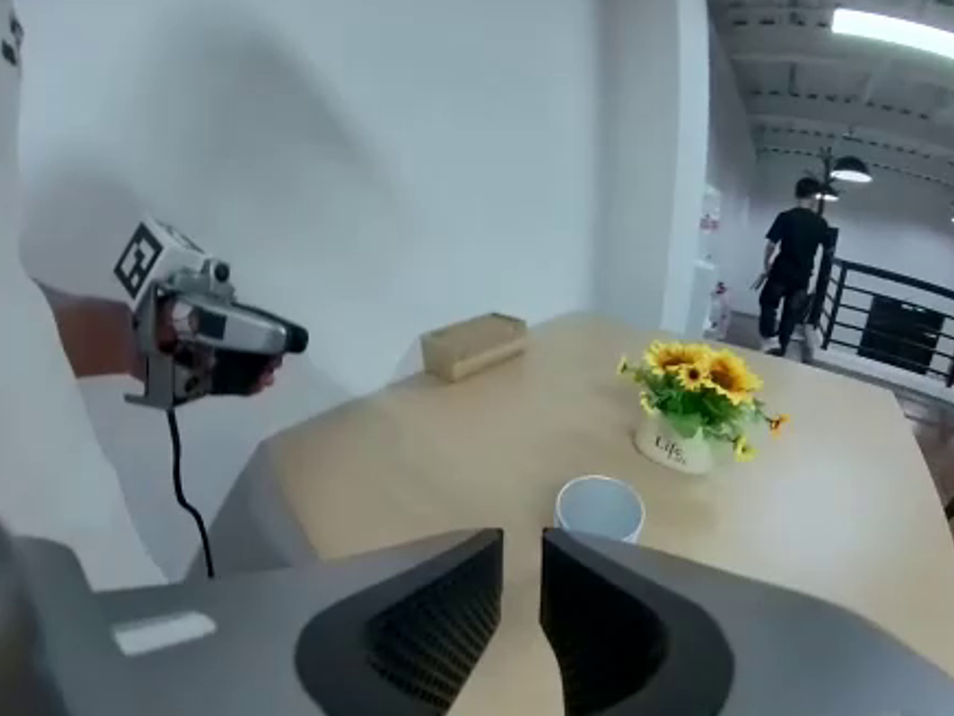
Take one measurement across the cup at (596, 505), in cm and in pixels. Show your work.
Physical size ≈ 8.0 cm
Edges: (557, 497), (643, 515)
Size in the image = sqrt((643 - 557)^2 + (515 - 497)^2) = 88 px
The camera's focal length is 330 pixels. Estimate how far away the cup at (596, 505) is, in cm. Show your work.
Depth = focal length * physical size / size in the image = 330 * 8.0 / 88 = 30.0 cm
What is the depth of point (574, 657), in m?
0.080
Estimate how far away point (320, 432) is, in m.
0.520
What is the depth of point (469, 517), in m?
0.371
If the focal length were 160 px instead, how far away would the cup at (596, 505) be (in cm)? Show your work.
Depth = focal length * physical size / size in the image = 160 * 8.0 / 88 = 14.5 cm
